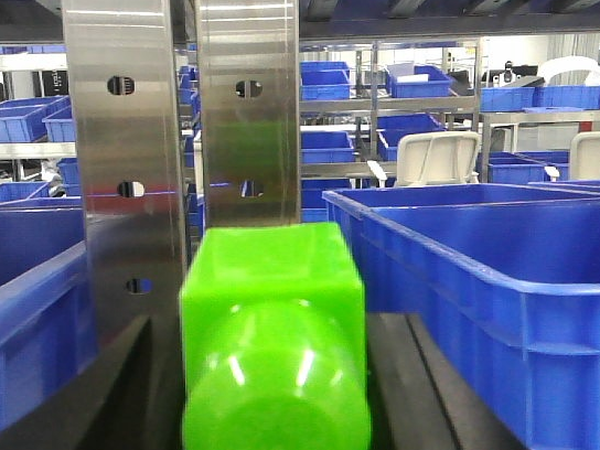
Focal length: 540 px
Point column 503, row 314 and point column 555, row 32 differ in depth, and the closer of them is point column 503, row 314.
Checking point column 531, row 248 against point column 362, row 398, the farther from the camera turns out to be point column 531, row 248.
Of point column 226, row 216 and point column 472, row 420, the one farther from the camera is point column 226, row 216.
